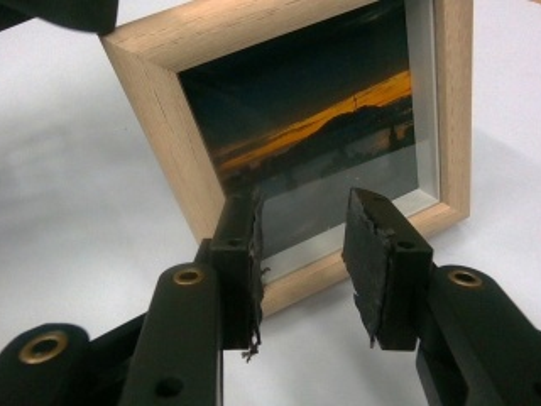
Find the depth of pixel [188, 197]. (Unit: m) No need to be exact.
0.12 metres
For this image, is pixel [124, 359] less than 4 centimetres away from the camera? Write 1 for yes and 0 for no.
0
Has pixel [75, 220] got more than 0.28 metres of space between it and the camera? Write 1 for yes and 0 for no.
0
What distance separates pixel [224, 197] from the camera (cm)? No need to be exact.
12 centimetres
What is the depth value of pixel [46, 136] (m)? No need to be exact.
0.26 metres
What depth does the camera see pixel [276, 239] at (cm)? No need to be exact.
15 centimetres
